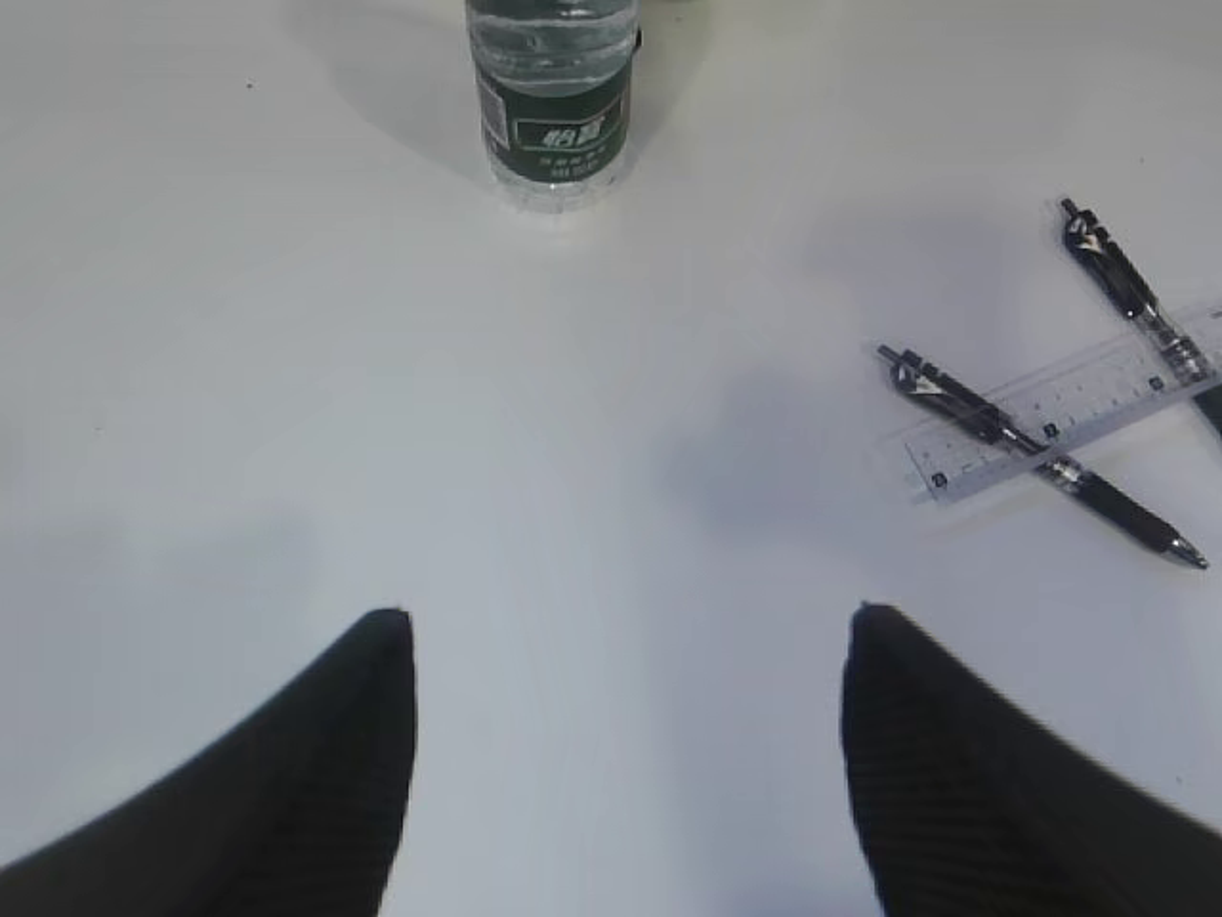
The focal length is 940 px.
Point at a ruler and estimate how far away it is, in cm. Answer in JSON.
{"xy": [1110, 386], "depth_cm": 38.9}
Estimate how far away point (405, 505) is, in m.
0.361
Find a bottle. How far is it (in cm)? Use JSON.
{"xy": [554, 58], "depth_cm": 31.5}
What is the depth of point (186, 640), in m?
0.342
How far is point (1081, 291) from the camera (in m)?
0.403
